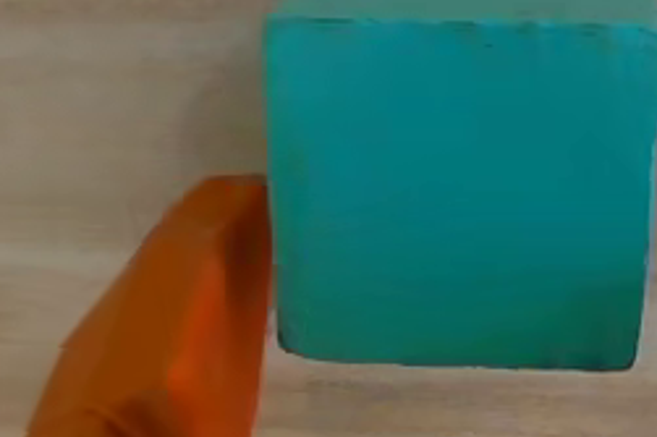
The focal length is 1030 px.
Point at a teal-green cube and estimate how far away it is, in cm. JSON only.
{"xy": [467, 85], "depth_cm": 10.3}
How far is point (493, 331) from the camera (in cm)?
11.4
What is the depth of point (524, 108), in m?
0.104
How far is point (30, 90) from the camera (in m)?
0.148
